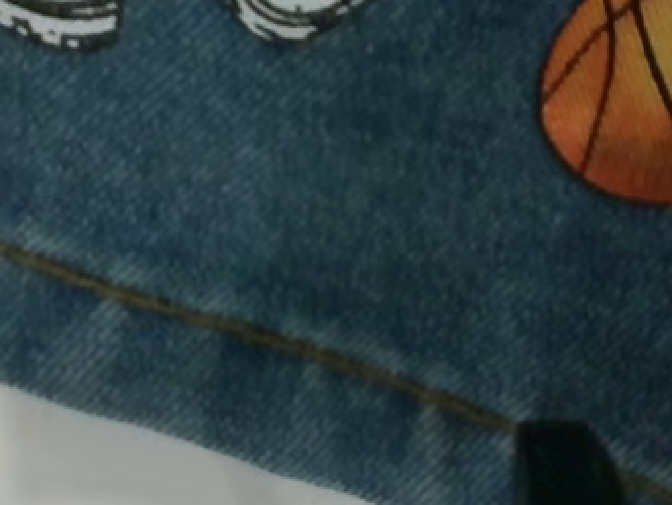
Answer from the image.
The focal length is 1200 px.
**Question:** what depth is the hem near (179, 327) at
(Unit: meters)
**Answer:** 0.14 m

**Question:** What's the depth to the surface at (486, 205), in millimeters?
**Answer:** 137 mm

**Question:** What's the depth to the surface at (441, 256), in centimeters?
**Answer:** 14 cm

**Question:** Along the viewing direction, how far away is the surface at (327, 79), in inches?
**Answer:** 5 in

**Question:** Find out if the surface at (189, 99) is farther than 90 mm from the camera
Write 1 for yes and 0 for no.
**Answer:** 1

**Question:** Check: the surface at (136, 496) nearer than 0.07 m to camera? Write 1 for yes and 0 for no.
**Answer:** 0

